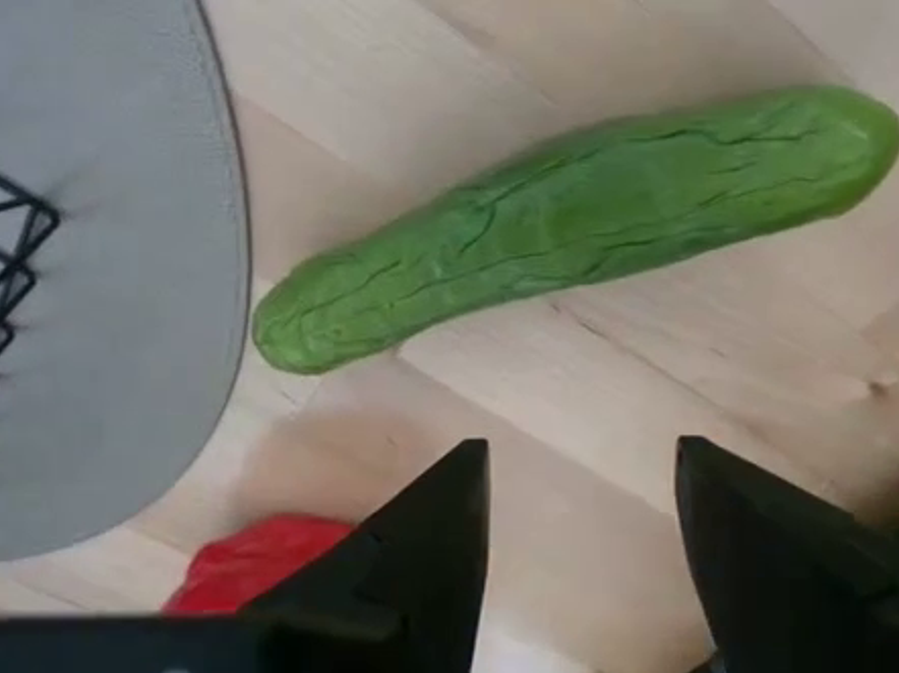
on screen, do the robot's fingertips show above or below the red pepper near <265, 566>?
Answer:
Above
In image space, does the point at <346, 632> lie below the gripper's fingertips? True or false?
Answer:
True
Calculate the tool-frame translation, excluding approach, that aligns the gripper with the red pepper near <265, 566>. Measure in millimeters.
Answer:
Left by 102 millimeters, then down by 98 millimeters
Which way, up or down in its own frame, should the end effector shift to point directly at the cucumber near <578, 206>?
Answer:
Up
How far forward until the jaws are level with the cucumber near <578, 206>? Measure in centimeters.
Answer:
About 5.4 centimeters
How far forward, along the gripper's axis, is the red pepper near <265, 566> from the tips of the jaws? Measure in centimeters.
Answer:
About 9.7 centimeters
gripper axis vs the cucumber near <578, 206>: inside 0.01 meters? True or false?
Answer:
False
